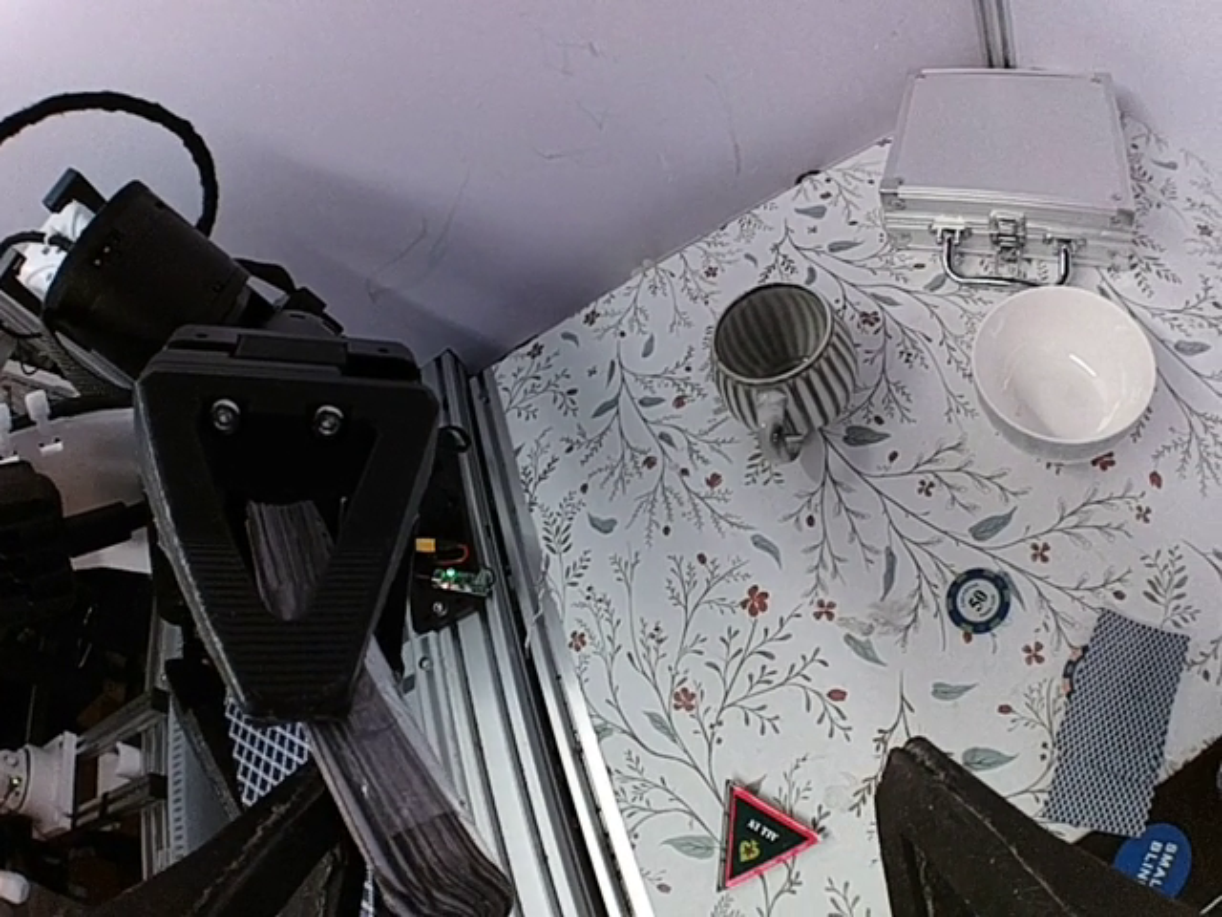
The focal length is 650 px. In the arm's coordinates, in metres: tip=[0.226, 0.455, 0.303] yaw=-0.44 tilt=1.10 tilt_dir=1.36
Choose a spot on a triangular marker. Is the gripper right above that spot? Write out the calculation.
Triangular marker: pixel (764, 835)
Spot straight below the gripper: (839, 820)
Gap right in the image ≈ -0.043 m
Gap up in the image ≈ -0.004 m
Image right, in the arm's axes = (cos(yaw), sin(yaw)) = (cos(-0.44), sin(-0.44)) = (0.905, -0.426)
Image up, in the arm's axes = (-sin(yaw), cos(yaw)) = (0.426, 0.905)
Move = gap right · image right + gap up · image up = -0.043 · (0.905, -0.426) + (-0.004) · (0.426, 0.905) = (-0.041, 0.015) m
New position = tip + move = (0.226, 0.455) + (-0.041, 0.015) = (0.185, 0.470) m
Length of the move = √((-0.041)² + 0.015²) = 0.044 m
Lined up (within 0.02 m)? 0.044 ≥ 0.02, so no
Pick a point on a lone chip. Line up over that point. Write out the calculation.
Lone chip: pixel (980, 600)
Spot straight below the gripper: (839, 820)
Gap right in the image ≈ 0.102 m
Gap up in the image ≈ 0.109 m
Image right, in the arm's axes = (cos(yaw), sin(yaw)) = (cos(-0.44), sin(-0.44)) = (0.905, -0.426)
Image up, in the arm's axes = (-sin(yaw), cos(yaw)) = (0.426, 0.905)
Move = gap right · image right + gap up · image up = 0.102 · (0.905, -0.426) + 0.109 · (0.426, 0.905) = (0.139, 0.055) m
New position = tip + move = (0.226, 0.455) + (0.139, 0.055) = (0.365, 0.510) m
Length of the move = √(0.139² + 0.055²) = 0.149 m
Already lined up (within 0.02 m)? 0.149 ≥ 0.02, so no
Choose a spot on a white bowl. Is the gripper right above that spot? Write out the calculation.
White bowl: pixel (1064, 367)
Spot straight below the gripper: (839, 820)
Gap right in the image ≈ 0.205 m
Gap up in the image ≈ 0.234 m
Image right, in the arm's axes = (cos(yaw), sin(yaw)) = (cos(-0.44), sin(-0.44)) = (0.905, -0.426)
Image up, in the arm's axes = (-sin(yaw), cos(yaw)) = (0.426, 0.905)
Move = gap right · image right + gap up · image up = 0.205 · (0.905, -0.426) + 0.234 · (0.426, 0.905) = (0.285, 0.124) m
New position = tip + move = (0.226, 0.455) + (0.285, 0.124) = (0.511, 0.579) m
Length of the move = √(0.285² + 0.124²) = 0.311 m
Lined up (within 0.02 m)? 0.311 ≥ 0.02, so no
